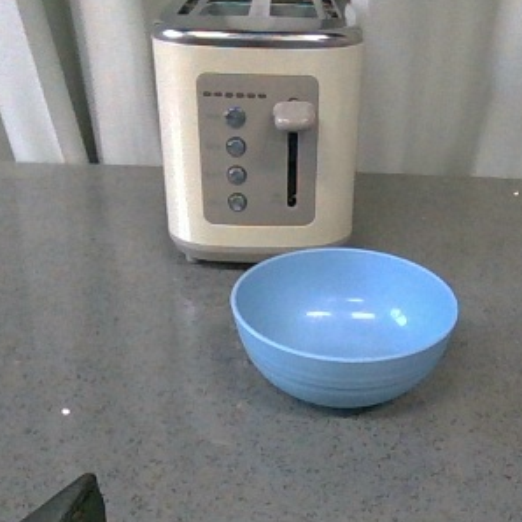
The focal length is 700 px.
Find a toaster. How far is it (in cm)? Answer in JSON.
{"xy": [258, 123], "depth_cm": 49.9}
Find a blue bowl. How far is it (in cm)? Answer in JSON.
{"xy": [342, 323], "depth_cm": 47.6}
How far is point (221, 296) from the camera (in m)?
0.54
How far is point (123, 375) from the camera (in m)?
0.45
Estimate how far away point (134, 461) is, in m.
0.38
